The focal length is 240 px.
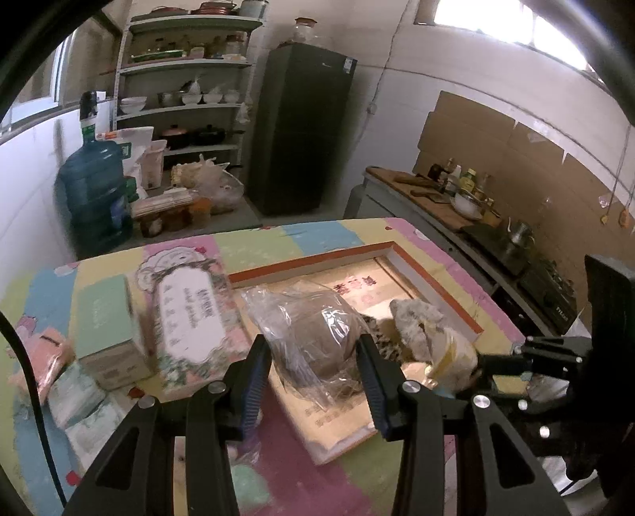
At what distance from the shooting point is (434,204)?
38.83 inches

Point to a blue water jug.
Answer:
(95, 191)

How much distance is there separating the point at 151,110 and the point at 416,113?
1.822 m

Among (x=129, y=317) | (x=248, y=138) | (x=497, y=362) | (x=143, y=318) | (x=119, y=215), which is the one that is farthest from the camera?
(x=248, y=138)

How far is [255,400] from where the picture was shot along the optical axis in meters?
0.083

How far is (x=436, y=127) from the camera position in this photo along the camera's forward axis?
3.949ft

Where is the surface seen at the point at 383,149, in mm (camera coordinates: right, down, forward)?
(523, -982, 1643)

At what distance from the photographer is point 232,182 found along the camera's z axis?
91.0cm

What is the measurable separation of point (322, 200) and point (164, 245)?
214.2cm

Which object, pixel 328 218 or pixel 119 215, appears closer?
pixel 119 215

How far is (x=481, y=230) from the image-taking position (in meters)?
0.876

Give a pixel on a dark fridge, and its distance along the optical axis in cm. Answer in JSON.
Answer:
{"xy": [302, 131], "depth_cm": 160.3}

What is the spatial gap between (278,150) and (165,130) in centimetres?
90.3

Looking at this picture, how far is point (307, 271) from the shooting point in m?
0.343

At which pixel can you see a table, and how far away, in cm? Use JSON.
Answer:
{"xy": [318, 242], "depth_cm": 42.5}

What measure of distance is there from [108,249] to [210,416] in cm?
95.4

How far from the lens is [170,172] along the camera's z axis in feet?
4.032

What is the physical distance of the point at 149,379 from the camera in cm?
18.9

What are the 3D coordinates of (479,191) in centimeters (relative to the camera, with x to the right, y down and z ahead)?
(93.1, -48.5, 109.4)

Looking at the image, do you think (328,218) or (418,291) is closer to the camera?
(418,291)
